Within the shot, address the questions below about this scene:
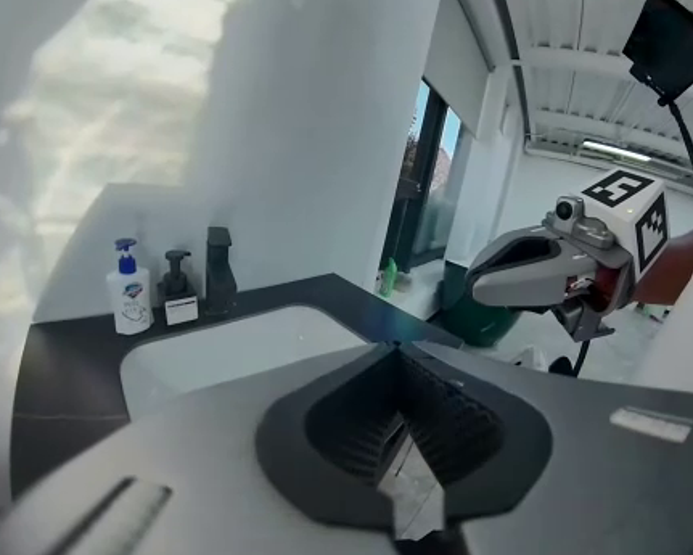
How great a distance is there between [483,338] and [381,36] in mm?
1882

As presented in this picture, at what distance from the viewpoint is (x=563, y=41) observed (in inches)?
36.53

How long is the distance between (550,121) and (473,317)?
323.5 cm

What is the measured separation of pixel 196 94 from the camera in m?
0.348

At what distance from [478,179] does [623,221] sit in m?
2.243

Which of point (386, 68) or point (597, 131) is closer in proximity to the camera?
point (386, 68)

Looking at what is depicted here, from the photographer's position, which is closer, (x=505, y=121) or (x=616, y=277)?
(x=616, y=277)

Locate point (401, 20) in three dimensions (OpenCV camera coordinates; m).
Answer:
(0.143, -0.878, 0.533)

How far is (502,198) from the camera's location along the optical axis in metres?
2.779

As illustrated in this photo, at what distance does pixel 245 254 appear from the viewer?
58.4 centimetres

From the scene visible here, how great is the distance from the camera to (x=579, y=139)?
7.518 ft

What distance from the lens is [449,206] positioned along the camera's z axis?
6.881ft

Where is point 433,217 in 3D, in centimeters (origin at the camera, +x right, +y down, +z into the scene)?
(72.8, -49.4, 191.0)

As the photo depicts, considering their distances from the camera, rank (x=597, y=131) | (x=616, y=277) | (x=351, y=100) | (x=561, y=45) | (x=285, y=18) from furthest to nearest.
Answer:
(x=597, y=131)
(x=561, y=45)
(x=351, y=100)
(x=285, y=18)
(x=616, y=277)

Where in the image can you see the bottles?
(129, 290)

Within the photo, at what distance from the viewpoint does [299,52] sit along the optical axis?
1.394ft

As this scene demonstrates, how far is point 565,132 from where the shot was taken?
235.0 cm

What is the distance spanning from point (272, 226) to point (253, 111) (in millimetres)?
271
